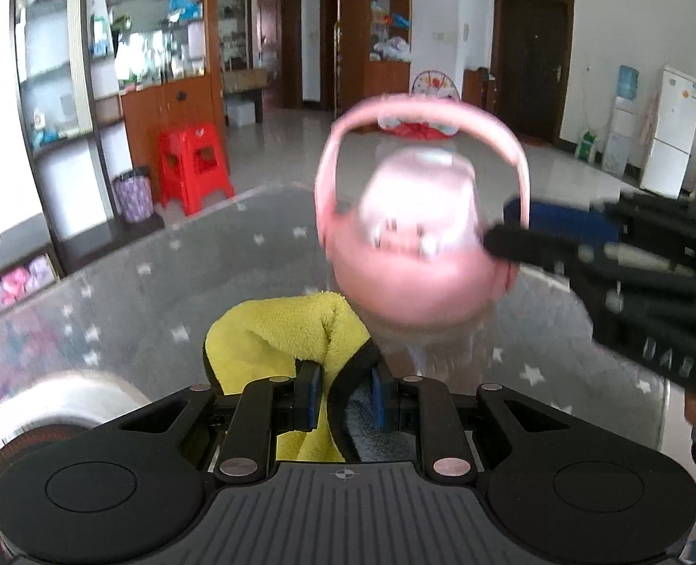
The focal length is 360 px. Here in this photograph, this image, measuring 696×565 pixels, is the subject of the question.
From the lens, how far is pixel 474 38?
334.3 centimetres

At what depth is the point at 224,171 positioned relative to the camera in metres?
2.145

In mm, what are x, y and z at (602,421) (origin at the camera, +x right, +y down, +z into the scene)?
(240, 132, 261)

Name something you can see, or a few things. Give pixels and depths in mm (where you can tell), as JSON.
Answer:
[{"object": "red stool", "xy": [194, 165], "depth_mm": 1951}, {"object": "hoop handle", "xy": [431, 108]}, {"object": "grey star-patterned table", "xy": [152, 306], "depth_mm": 387}, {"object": "yellow cloth", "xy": [278, 330], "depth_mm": 137}]

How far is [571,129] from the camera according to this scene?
3.565 metres

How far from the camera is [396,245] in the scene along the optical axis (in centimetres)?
15.2

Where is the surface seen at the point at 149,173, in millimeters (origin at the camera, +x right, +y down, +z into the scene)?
(-1233, -671, 1935)

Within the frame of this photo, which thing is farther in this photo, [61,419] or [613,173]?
[613,173]

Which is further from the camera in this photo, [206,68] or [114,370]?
[206,68]

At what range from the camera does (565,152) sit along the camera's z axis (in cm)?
373.1

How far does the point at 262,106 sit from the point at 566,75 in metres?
4.106

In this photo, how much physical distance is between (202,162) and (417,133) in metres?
2.414

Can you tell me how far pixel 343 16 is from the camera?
9.973ft

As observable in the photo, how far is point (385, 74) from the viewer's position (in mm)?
3499

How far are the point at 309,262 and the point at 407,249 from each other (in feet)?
1.064

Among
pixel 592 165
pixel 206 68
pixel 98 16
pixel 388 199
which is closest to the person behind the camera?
pixel 388 199

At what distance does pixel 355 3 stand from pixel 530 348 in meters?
3.852

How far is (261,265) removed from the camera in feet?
1.507
